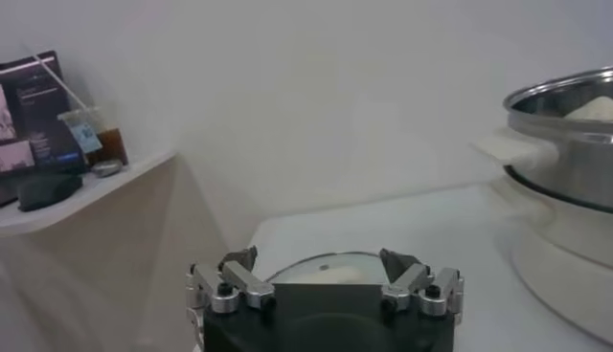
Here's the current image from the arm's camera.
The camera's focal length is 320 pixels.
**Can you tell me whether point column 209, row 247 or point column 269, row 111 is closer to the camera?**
Point column 269, row 111.

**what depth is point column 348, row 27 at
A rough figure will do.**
57cm.

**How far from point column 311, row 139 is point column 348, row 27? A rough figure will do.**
22cm.

